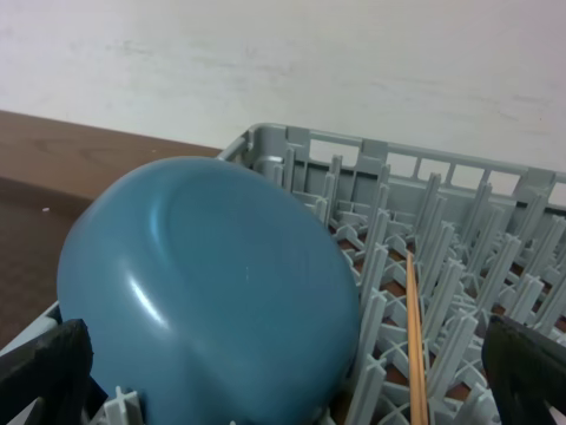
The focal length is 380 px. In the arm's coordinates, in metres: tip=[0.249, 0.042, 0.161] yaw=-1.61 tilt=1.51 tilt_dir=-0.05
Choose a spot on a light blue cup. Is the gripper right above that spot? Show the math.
Light blue cup: at (204, 279)
Where the gripper would land: below the image
Offset right in the image ≈ -0.039 m
Offset up in the image ≈ 0.087 m
Image right, in the arm's axes = (cos(yaw), sin(yaw)) = (cos(-1.61), sin(-1.61)) = (-0.039, -0.999)
Image up, in the arm's axes = (-sin(yaw), cos(yaw)) = (0.999, -0.039)
Move = offset right × image right + offset up × image up = -0.039 × (-0.039, -0.999) + 0.087 × (0.999, -0.039) = (0.088, 0.036) m
Goal = tip + move = (0.249, 0.042) + (0.088, 0.036) = (0.337, 0.078) m
Length of the move = √(0.088² + 0.036²) = 0.095 m
Lined up (within 0.02 m)? 0.095 ≥ 0.02, so no
